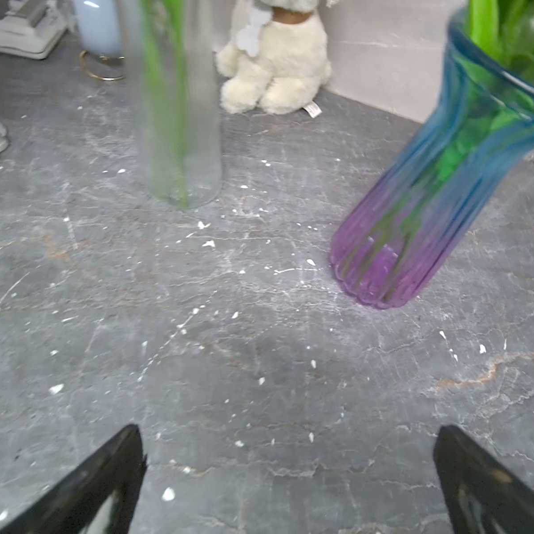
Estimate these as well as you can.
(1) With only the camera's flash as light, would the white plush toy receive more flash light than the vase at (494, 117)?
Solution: No.
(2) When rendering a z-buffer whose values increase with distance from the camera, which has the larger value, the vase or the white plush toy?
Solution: The white plush toy.
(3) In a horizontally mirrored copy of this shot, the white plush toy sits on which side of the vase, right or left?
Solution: Right.
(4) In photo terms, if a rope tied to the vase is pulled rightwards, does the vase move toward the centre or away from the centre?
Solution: Away from the centre.
